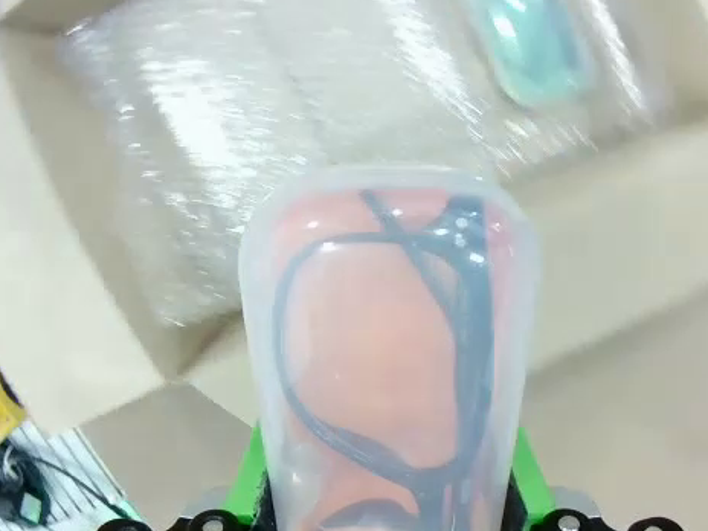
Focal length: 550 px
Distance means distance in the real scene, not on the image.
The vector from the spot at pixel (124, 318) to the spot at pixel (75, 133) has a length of 126 mm.
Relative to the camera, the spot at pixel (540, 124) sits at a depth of 332 mm.
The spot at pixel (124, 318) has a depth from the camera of 292 mm.
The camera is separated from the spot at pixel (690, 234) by 296 mm.
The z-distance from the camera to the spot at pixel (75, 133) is 315 mm.
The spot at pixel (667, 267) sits 311 mm from the camera.
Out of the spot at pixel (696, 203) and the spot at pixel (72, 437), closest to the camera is the spot at pixel (696, 203).
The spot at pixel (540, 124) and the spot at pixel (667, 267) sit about 123 mm from each other.
